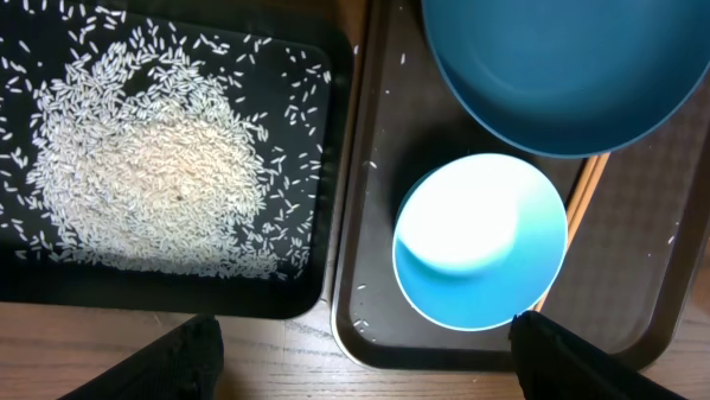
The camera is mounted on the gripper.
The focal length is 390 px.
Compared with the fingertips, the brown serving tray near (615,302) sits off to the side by 0.219 m to the right.
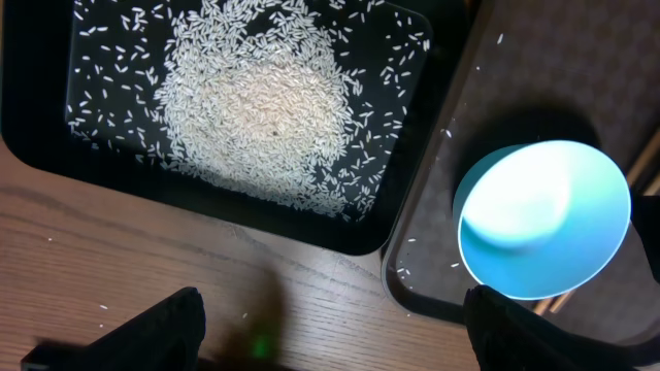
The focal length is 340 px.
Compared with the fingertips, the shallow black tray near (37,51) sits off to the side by 0.197 m to the left.
